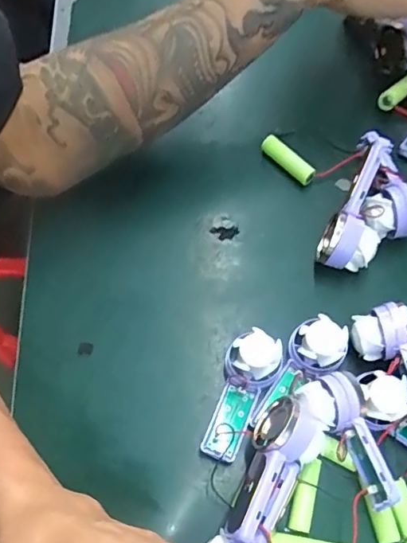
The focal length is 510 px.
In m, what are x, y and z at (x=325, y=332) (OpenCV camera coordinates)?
(0.084, 0.044, 0.358)

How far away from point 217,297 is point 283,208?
100 millimetres

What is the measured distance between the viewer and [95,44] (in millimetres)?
392

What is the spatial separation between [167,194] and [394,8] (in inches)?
9.26

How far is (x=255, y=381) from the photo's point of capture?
350mm

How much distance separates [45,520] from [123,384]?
169 mm

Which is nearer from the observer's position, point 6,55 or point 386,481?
point 386,481

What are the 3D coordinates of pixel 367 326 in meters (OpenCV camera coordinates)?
(0.114, 0.041, 0.365)

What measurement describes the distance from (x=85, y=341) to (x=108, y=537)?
202 millimetres

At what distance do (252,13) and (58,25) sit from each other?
25.0 cm

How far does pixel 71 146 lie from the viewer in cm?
38.9

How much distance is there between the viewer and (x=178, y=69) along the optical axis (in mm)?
405

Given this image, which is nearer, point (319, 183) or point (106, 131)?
point (106, 131)

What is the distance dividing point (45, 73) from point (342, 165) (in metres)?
0.24

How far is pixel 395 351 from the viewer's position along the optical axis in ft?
1.16

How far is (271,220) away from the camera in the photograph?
0.45 metres

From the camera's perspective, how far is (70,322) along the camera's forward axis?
0.39m

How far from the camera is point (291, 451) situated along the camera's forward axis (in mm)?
299

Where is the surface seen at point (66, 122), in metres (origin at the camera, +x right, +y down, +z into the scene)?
(-0.096, -0.099, 0.382)

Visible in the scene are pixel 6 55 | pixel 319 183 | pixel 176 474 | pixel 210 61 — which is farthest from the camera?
pixel 319 183

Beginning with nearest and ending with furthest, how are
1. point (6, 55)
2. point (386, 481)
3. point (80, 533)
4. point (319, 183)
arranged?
point (80, 533), point (386, 481), point (6, 55), point (319, 183)

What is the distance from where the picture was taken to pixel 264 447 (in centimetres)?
30.6
